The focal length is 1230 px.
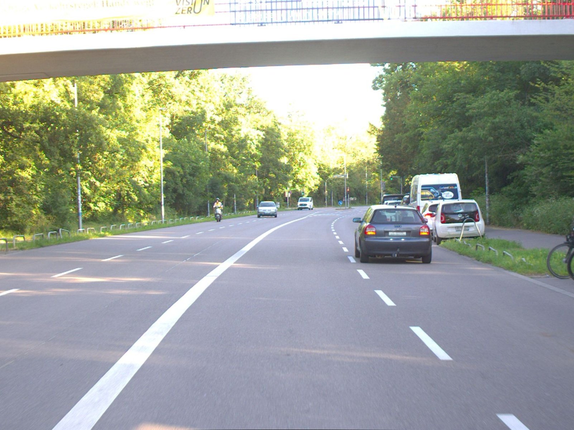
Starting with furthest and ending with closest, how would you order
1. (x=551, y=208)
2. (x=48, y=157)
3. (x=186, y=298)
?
1. (x=48, y=157)
2. (x=551, y=208)
3. (x=186, y=298)

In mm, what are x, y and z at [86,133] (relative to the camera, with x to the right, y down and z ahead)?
(-8883, -3576, 54363)

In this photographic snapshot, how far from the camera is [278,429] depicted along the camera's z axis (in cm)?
819

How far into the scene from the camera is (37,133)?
5098cm

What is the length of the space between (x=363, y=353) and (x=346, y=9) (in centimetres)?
2069

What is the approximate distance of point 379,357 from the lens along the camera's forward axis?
469 inches

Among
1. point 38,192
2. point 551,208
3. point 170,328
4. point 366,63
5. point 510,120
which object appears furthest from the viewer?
point 38,192

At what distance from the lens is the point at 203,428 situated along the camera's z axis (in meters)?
8.16

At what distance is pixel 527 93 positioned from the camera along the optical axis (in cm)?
5177

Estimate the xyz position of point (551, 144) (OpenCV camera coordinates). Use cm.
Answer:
(1021, -270, 4741)

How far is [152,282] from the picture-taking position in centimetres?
2157

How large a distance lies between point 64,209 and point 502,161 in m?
22.1

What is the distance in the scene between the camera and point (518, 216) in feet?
188

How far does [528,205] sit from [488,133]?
11.9ft

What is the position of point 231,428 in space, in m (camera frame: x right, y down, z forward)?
(-0.37, 1.42, 8.23)

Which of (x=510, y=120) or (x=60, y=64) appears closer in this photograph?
(x=60, y=64)

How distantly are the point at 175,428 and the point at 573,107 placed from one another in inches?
1487

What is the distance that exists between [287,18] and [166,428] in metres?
24.4

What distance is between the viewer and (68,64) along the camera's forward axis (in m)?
32.3

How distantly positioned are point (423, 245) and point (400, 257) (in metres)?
0.68

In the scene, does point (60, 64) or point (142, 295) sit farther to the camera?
point (60, 64)

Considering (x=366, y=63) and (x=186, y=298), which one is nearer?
(x=186, y=298)

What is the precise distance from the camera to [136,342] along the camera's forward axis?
1293 centimetres
